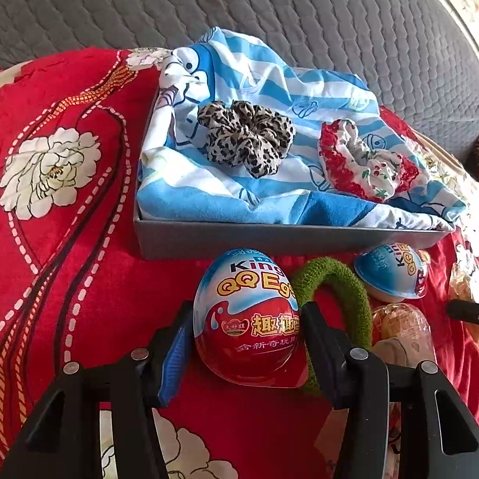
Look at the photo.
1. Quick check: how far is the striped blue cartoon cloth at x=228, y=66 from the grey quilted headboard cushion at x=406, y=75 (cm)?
61.2
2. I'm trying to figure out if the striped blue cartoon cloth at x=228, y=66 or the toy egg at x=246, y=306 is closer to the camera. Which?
toy egg
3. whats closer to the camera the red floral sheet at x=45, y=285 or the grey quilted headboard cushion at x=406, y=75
red floral sheet
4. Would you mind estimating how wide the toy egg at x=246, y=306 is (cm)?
4.5
